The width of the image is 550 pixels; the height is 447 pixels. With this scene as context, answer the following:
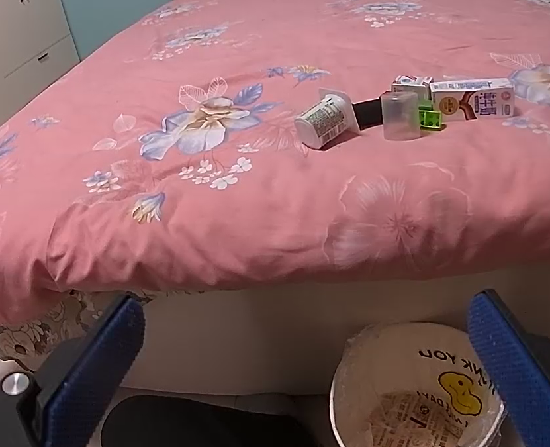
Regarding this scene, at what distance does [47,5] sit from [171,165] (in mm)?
2467

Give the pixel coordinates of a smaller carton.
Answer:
(412, 84)

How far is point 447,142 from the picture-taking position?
438 millimetres

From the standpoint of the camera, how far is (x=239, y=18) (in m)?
1.25

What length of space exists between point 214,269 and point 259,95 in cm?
37.0

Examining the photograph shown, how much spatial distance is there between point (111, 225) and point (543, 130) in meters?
0.54

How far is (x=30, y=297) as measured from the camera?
1.549 feet

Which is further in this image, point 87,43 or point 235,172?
point 87,43

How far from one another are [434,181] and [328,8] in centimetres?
101.4

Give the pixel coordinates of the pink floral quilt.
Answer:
(239, 43)

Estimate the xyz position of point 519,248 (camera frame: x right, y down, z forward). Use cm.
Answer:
(25.8, 3.2, 37.6)

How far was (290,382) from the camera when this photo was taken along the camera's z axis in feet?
2.41

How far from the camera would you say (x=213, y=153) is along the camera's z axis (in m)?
0.54

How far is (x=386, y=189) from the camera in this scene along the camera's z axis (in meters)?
0.40

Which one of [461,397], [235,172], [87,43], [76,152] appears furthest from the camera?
[87,43]

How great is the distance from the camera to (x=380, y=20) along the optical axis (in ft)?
3.10

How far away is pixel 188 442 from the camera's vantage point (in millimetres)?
327

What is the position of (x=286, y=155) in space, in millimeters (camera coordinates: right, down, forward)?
(14, -82, 489)

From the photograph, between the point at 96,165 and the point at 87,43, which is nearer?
the point at 96,165
